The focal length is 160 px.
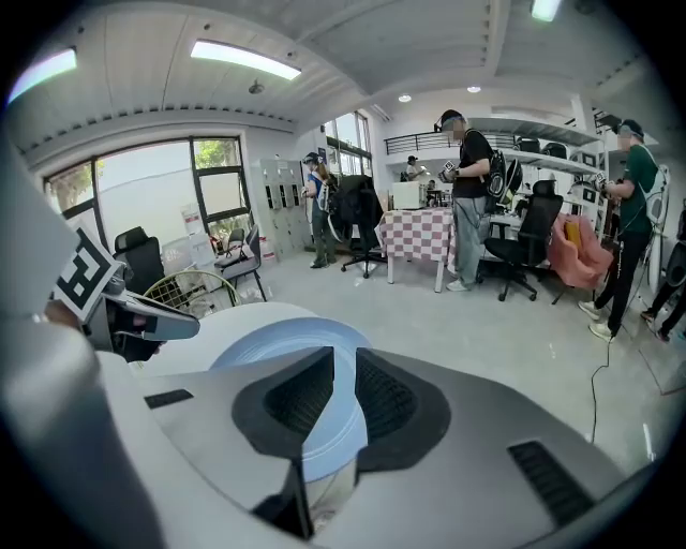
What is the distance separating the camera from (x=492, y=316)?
40.65 inches

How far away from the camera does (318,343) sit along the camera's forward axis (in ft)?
0.921

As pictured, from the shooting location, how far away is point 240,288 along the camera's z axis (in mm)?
2019

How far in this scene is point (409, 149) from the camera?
5.817 m

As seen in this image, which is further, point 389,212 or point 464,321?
point 389,212

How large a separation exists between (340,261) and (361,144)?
5.730 m

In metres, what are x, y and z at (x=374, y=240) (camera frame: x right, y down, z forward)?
(0.333, -0.335, 1.825)

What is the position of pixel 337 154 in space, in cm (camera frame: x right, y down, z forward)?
(-27.1, -375.6, 468.1)

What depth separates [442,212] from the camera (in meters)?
1.191

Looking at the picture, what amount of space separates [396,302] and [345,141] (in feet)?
19.368

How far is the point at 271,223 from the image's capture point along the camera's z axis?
2679 millimetres

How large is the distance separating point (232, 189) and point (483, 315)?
4169 millimetres

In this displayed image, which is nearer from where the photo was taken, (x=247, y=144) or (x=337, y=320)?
(x=337, y=320)

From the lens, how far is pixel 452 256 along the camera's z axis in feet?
4.029

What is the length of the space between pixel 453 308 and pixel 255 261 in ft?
6.643

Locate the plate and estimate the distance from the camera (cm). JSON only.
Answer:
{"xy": [268, 343], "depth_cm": 27.5}

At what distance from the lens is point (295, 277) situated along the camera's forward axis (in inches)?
87.24

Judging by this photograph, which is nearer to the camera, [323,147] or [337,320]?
[337,320]
